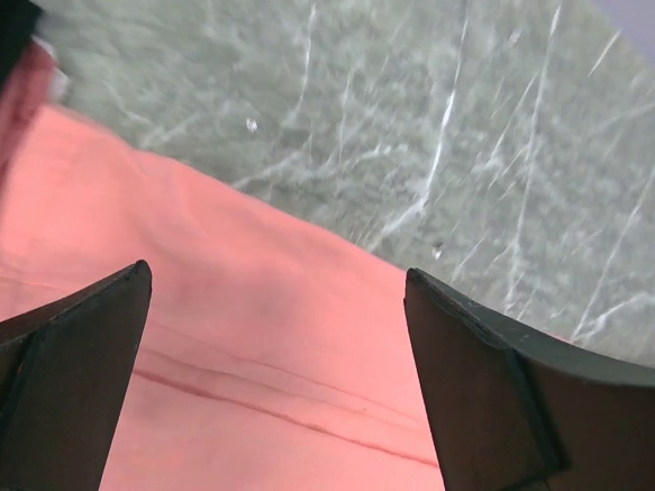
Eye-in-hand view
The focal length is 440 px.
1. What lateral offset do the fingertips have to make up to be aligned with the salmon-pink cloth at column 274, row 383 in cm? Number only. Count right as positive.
-0.7
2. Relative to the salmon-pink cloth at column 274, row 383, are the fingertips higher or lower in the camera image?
higher
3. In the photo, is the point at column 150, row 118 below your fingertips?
no
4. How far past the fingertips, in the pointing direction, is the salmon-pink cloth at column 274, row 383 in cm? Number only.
2.2
